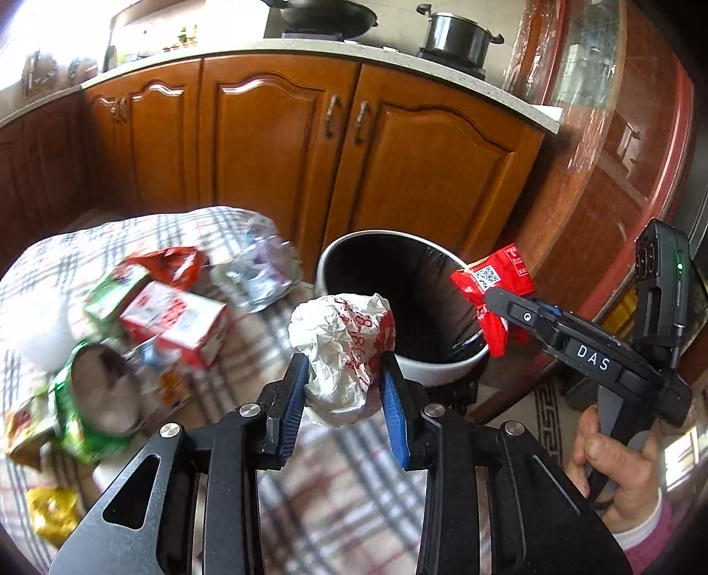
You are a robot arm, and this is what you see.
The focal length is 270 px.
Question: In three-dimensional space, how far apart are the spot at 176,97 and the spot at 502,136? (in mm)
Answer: 925 mm.

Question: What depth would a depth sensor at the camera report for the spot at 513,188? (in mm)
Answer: 535 mm.

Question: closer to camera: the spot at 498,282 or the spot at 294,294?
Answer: The spot at 498,282.

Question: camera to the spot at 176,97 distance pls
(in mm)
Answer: 577 mm.

